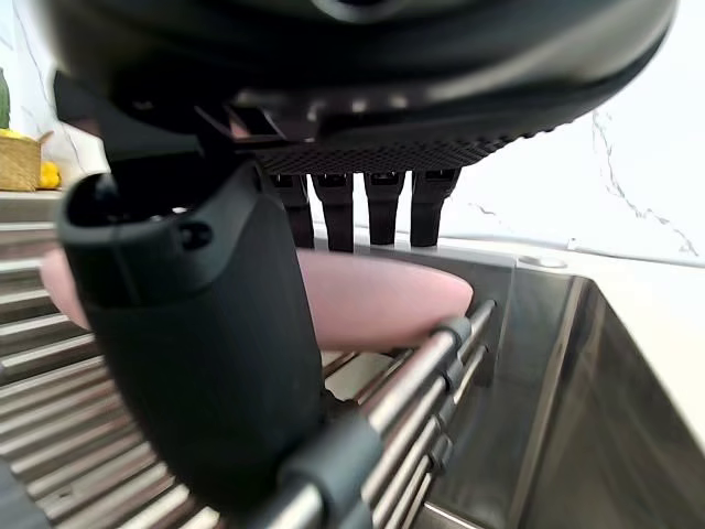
<question>Depth to the spot at (593, 216), please.</question>
<answer>29.5 cm</answer>
<question>Can you tell how far the spot at (628, 120) is from the camera?</question>
<answer>27.5 cm</answer>
<question>Nearer to camera: the spot at (483, 309), or the spot at (639, 305)?</question>
<answer>the spot at (639, 305)</answer>
<question>which is nearer, the spot at (402, 387) or the spot at (90, 403)</question>
<answer>the spot at (402, 387)</answer>
<question>Say the depth of the spot at (619, 311).</question>
<answer>11.0 cm</answer>
<question>How far off is the spot at (483, 309) from the spot at (402, 387)?</question>
<answer>8.2 cm</answer>
